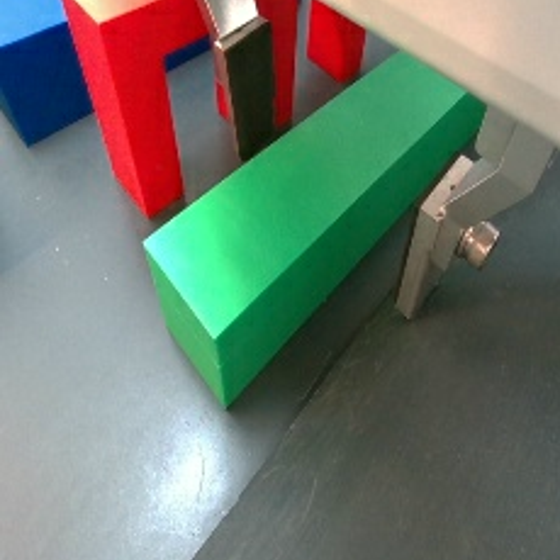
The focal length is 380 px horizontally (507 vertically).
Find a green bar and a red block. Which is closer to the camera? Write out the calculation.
Green bar: at (242, 269), depth: about 11.9 cm
Red block: at (337, 45), depth: about 22.7 cm
Depths: 11.9 < 22.7
Closer: green bar
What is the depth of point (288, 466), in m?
0.111
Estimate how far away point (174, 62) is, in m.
0.229
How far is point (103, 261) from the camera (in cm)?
16.1
